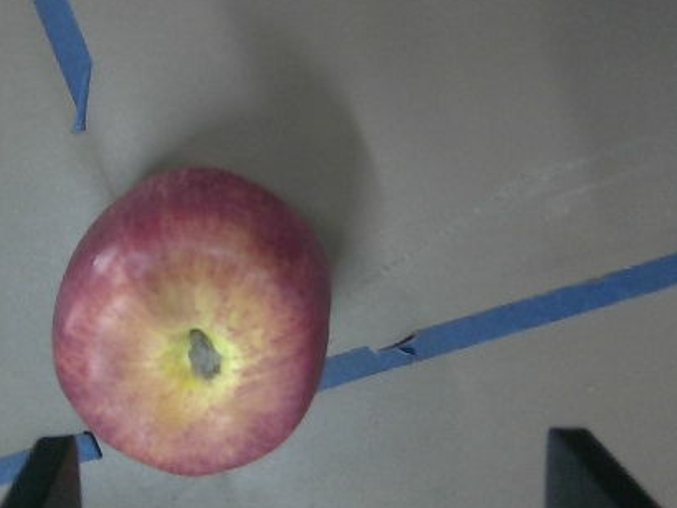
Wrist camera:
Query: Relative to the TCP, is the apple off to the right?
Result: no
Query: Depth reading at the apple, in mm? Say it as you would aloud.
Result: one hundred eighty-four millimetres
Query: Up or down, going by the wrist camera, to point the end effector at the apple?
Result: up
